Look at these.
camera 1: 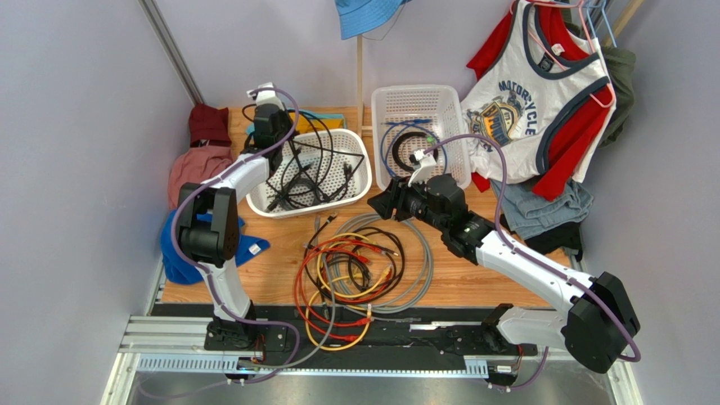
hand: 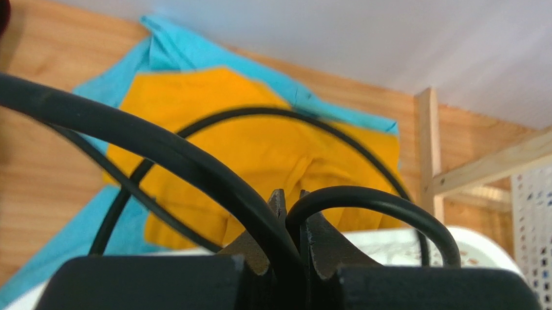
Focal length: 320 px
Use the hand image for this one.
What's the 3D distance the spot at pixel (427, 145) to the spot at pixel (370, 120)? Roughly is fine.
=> 9 centimetres
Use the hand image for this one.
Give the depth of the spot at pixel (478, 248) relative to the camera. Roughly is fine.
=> 22 centimetres
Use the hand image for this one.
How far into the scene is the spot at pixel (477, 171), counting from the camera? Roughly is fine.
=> 28 centimetres
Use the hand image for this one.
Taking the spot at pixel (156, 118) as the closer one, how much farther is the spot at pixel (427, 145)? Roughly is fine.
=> 9 centimetres
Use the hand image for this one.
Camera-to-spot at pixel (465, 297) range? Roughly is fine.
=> 3 centimetres
